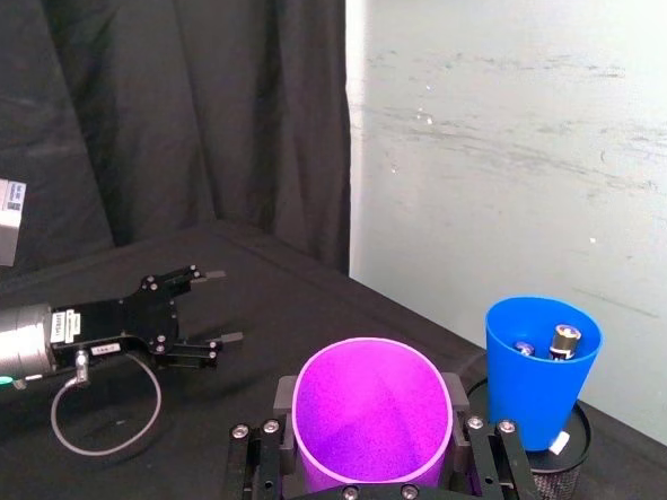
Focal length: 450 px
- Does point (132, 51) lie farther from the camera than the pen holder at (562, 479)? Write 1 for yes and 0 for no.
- 1
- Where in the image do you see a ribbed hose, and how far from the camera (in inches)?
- not found
